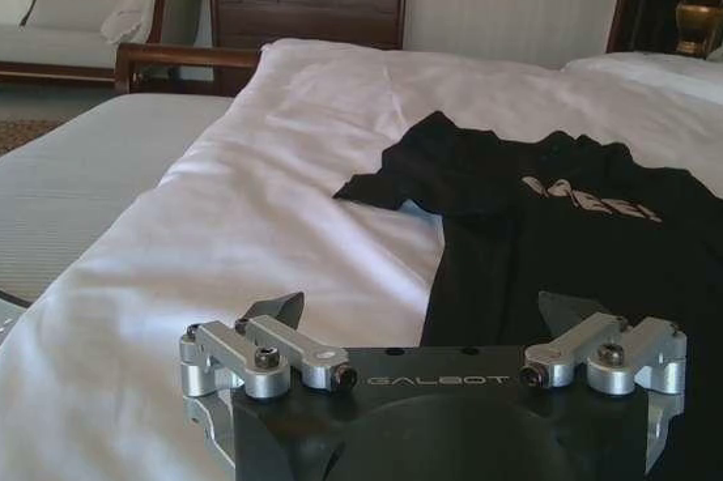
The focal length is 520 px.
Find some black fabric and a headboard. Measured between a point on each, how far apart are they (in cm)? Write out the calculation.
Black fabric: at (667, 250), depth ≈ 48.4 cm
Headboard: at (266, 1), depth ≈ 297.0 cm
Offset in the image plane ≈ 150.3 cm
Depth offset = 297.0 − 48.4 = 248.6 cm
Straight-line distance = √(offset in the image plane² + depth offset²) = √(150.3² + 248.6²) = 290.5 cm
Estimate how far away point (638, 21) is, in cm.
352.5
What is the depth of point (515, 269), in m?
0.397
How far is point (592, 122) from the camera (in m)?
0.945
